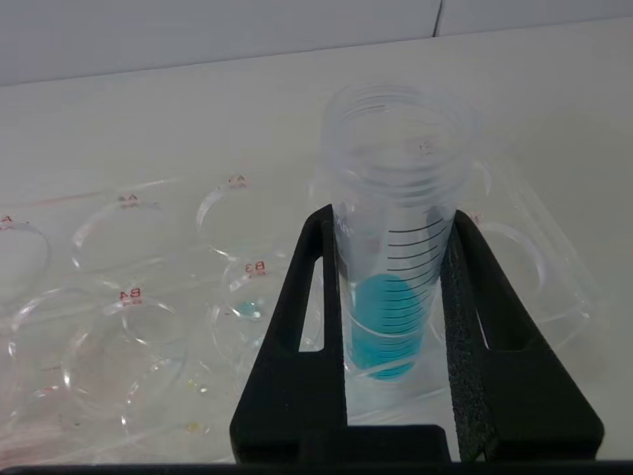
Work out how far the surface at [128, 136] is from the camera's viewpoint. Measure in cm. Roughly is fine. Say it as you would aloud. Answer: twenty-seven centimetres
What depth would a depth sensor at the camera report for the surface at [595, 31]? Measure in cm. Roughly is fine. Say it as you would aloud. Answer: thirty-five centimetres
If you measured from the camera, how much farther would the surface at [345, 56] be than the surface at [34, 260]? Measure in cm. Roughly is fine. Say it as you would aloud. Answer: nine centimetres
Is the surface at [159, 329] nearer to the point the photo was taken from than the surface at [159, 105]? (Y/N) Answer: Y
